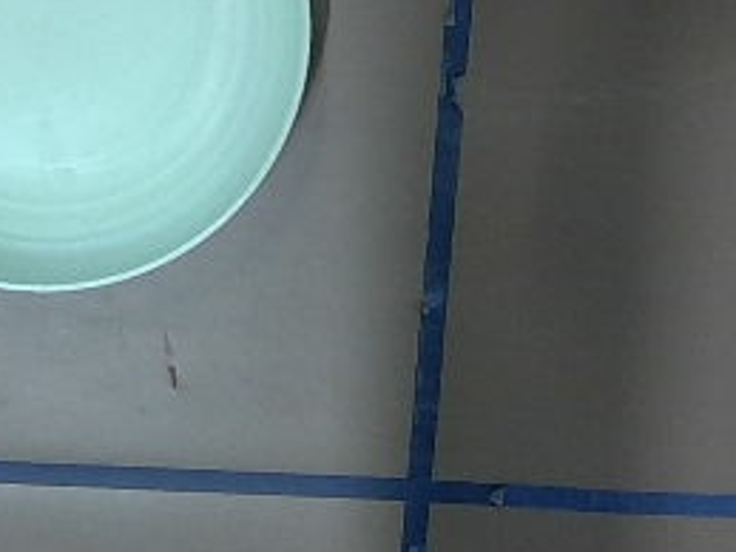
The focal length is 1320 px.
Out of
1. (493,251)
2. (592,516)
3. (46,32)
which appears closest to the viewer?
(46,32)

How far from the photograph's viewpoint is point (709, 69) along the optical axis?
0.511 metres

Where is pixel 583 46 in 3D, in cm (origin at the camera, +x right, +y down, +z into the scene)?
(8.3, -8.8, 50.6)

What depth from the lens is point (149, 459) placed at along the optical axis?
1.797 feet

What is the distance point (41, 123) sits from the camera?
49.6cm

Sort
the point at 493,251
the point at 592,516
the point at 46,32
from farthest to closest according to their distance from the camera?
the point at 592,516, the point at 493,251, the point at 46,32

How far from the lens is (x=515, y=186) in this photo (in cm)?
52.1

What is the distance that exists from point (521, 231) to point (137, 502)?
0.193m

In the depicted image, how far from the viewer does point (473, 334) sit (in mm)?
539

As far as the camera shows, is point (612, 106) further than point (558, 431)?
No

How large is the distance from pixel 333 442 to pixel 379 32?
16.9 cm

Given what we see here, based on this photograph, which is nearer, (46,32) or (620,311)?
(46,32)

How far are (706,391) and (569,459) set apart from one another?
2.43 inches

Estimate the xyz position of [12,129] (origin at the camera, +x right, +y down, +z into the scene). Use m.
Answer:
(-0.136, -0.056, 0.496)

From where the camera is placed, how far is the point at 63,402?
53.8 cm

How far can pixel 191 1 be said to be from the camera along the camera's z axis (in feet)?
1.588

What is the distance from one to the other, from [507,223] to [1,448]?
0.226 meters

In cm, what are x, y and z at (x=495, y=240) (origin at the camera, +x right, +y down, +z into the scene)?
(5.0, -1.4, 52.7)

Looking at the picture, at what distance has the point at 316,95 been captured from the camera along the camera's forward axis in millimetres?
506

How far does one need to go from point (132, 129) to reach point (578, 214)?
0.584 feet

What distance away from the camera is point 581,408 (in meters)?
0.551

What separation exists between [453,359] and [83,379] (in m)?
0.150

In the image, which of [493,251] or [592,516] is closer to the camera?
[493,251]
